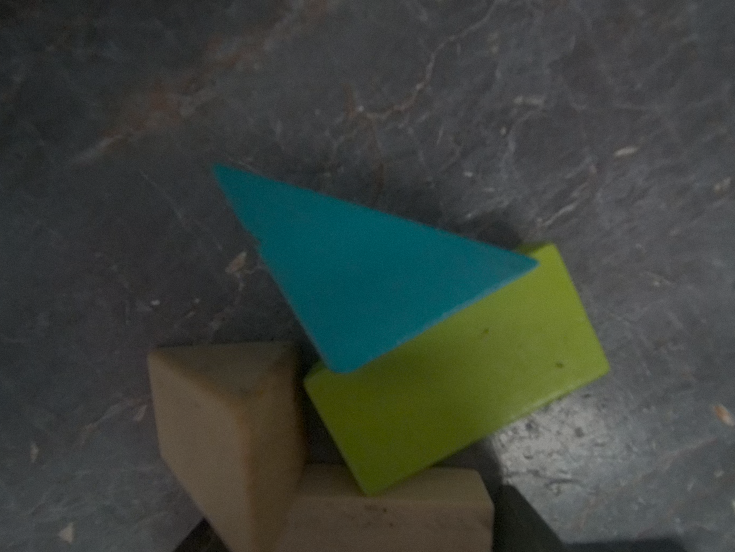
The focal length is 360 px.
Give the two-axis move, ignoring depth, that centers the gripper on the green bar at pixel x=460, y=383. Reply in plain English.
To face the green bar at pixel x=460, y=383 head-on, the hand should translate 0.020 m right and 0.041 m up.
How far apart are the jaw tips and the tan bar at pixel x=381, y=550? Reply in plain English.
The separation between the fingertips and the tan bar at pixel x=381, y=550 measures 0.013 m.
